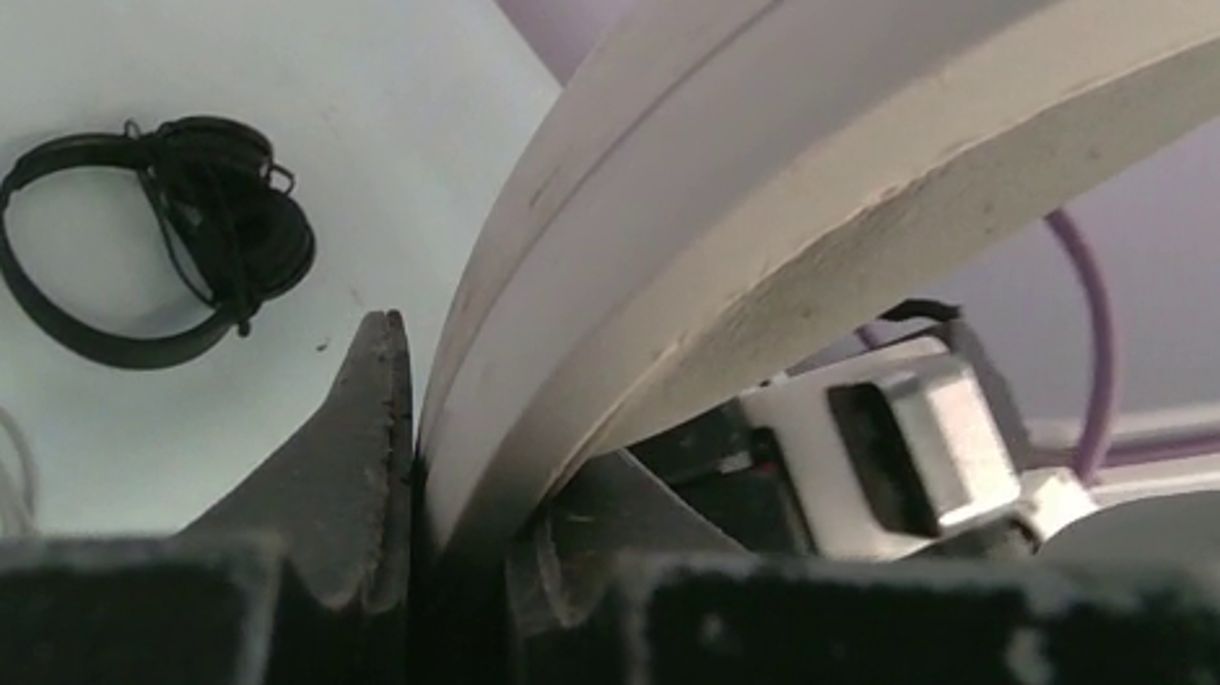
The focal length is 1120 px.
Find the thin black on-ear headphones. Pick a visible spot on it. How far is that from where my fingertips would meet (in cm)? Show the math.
Where the fingertips would meet: pixel (462, 338), depth ≈ 14.9 cm
Thin black on-ear headphones: pixel (216, 182), depth ≈ 65.5 cm
Ahead = object depth - fingertip depth = 65.5 - 14.9 = 50.6 cm
Right of the fingertips ≈ -15.2 cm
Down from the fingertips ≈ -3.1 cm
Straight-line distance = √(ahead² + right² + down²) = √(50.6² + (-15.2)² + (-3.1)²) = 52.9 cm
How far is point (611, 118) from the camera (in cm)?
8.4
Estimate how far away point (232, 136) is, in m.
0.665
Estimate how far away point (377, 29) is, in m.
0.882
